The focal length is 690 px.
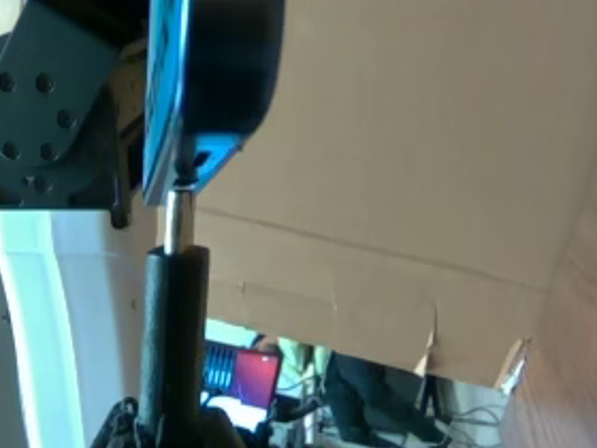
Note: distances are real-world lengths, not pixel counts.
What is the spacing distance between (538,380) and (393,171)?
0.289m

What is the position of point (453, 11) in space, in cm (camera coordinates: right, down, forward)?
(16.2, -22.8, 76.4)

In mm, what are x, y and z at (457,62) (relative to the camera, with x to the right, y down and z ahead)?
(169, -177, 782)

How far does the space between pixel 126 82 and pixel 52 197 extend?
5.0 centimetres

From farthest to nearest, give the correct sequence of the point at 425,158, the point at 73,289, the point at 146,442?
the point at 425,158 > the point at 73,289 > the point at 146,442

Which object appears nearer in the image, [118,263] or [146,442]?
[146,442]

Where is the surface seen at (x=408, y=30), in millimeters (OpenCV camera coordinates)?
(116, -210, 769)

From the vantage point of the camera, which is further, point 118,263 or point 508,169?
point 508,169

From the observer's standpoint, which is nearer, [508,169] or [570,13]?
[570,13]

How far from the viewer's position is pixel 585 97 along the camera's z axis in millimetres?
797

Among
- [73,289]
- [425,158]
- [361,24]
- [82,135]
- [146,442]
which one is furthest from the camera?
[425,158]

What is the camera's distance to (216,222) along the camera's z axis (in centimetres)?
84.1

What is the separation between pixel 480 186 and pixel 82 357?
638mm

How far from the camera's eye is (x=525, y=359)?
2.938 feet

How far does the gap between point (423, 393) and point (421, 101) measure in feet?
8.621

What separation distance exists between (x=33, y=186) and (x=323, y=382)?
3.090m

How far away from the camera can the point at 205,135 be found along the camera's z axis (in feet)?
0.195

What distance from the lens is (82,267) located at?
0.833 feet

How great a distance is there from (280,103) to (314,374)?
2.630 metres

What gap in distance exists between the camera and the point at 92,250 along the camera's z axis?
25.1 cm

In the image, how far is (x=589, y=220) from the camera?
0.811 meters

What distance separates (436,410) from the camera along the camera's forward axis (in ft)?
10.618

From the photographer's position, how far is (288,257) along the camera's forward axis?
85.5 centimetres
